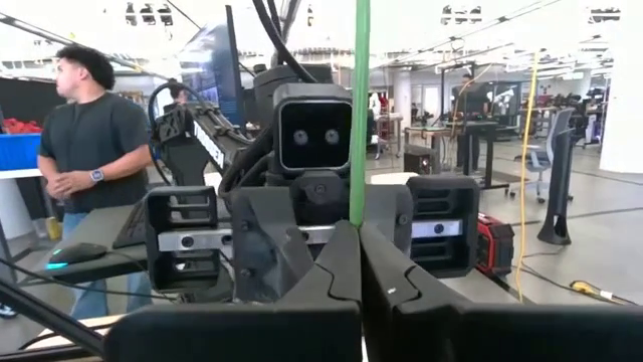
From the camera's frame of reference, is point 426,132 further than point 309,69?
Yes

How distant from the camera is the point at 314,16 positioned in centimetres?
467.6

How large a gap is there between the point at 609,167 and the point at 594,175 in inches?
14.68

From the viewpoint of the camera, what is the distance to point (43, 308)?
512mm

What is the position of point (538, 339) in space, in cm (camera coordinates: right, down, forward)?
(2.3, 1.7, 3.5)

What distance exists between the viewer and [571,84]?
188.69 inches

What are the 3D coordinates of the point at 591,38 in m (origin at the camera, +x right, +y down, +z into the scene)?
(3.764, -2.078, 4.561)

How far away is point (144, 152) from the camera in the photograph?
1435mm

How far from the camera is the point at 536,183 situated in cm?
403.7

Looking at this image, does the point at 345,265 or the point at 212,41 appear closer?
the point at 345,265

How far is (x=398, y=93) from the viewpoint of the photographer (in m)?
5.05

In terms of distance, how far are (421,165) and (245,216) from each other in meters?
4.90

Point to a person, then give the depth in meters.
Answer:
[95,151], 1.389 meters

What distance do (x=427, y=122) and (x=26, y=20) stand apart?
18.314 feet

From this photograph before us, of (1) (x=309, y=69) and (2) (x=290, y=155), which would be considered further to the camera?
(1) (x=309, y=69)

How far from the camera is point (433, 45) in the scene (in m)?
4.80

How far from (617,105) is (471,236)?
5843 millimetres

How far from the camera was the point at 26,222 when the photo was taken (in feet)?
9.18
